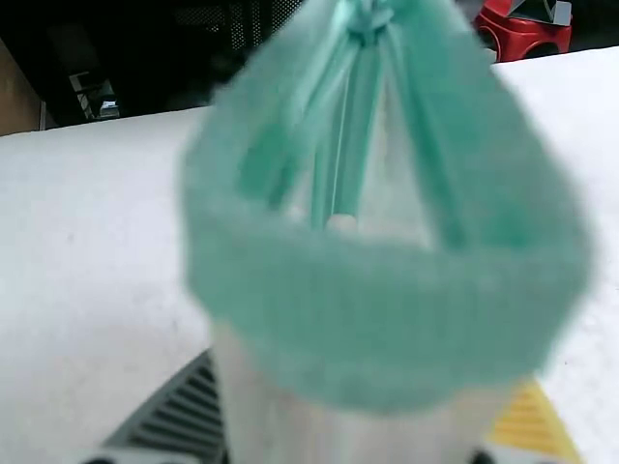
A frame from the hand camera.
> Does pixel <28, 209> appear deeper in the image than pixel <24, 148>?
No
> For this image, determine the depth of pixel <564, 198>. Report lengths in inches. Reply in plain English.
I'd estimate 13.7 inches.
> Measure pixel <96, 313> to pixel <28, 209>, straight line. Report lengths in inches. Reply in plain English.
Just about 5.2 inches.
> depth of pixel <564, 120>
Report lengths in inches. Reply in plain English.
Its depth is about 17.7 inches.
